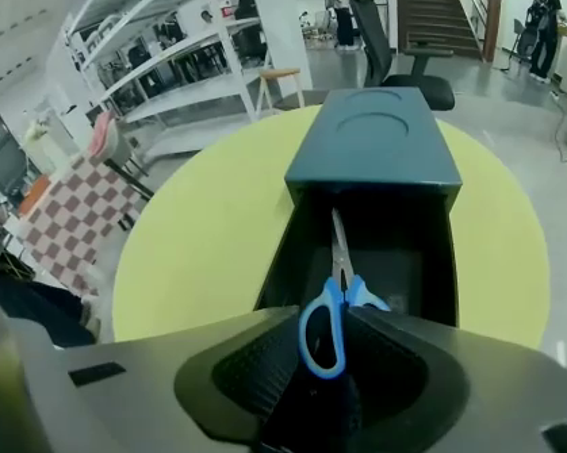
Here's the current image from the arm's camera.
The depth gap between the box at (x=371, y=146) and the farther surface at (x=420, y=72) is 19.5 inches.
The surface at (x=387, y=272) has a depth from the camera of 6.6 inches.
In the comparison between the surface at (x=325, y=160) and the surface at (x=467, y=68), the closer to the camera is the surface at (x=325, y=160).
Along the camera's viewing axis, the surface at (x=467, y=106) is 41.3 inches out.
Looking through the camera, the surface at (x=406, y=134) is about 6.3 inches away.
